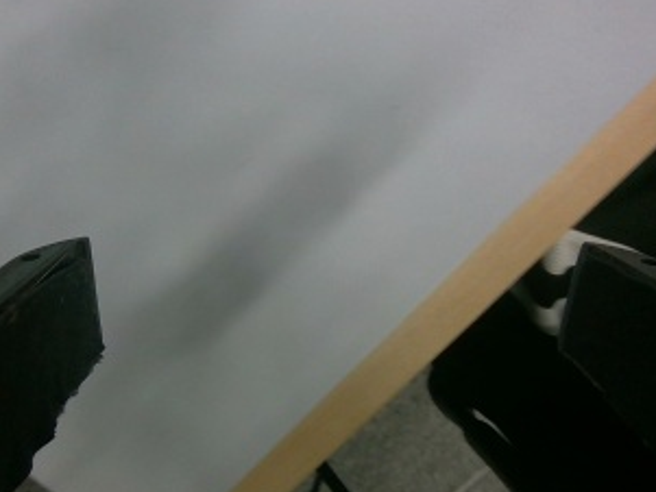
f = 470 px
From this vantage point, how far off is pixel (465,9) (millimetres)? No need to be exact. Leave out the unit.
175
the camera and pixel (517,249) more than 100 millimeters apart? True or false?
true
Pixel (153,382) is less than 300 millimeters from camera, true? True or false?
true
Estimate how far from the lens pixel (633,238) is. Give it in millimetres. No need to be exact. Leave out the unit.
253
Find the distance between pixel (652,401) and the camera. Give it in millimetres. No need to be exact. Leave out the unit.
77
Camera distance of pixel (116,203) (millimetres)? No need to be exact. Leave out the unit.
159
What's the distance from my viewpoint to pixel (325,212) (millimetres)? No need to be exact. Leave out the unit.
177
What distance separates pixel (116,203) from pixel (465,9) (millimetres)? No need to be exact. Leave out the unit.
143
